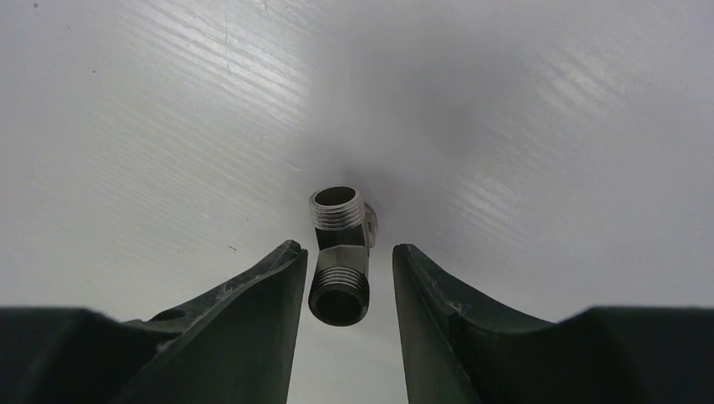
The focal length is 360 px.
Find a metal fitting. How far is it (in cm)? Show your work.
Location: (343, 216)
Edge pixels: (341, 326), (344, 186)
Size in pixels = √((344 − 341)² + (326 − 186)²) = 140 px
True size ≈ 5.1 cm
Depth = focal length × true size / size in pixels = 360 × 5.1 / 140 = 13.1 cm
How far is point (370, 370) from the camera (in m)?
0.218
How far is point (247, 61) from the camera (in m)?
0.133
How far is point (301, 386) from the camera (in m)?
0.230
